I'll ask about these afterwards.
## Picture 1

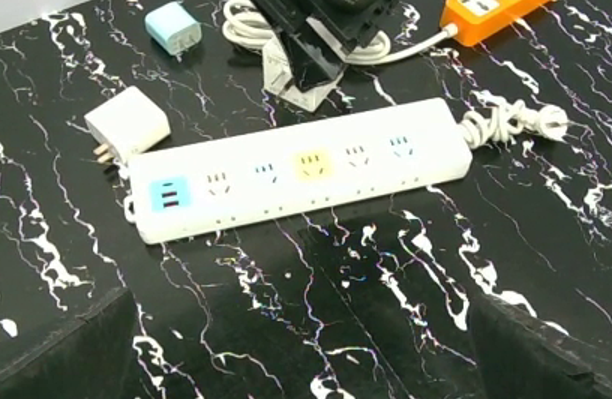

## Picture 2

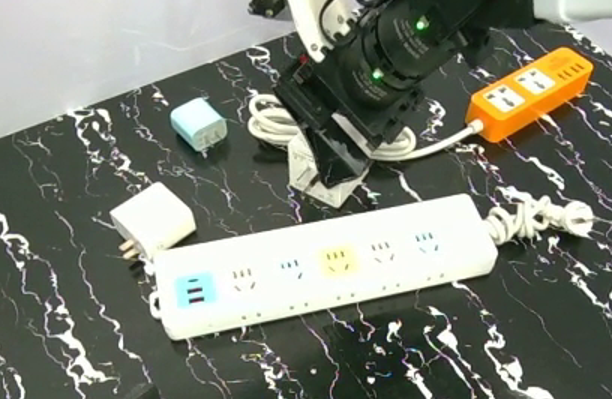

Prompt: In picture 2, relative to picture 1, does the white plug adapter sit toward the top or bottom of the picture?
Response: bottom

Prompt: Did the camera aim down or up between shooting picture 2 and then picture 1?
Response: down

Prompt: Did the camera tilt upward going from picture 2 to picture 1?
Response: no

